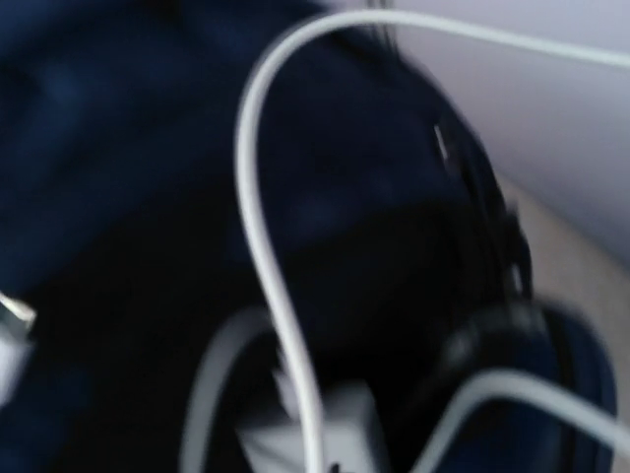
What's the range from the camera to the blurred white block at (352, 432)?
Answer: around 16 cm
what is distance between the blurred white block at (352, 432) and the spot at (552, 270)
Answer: around 45 cm
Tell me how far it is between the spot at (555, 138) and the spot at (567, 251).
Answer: around 14 cm
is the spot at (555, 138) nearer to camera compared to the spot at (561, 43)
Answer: no
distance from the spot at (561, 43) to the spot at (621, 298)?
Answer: around 28 cm
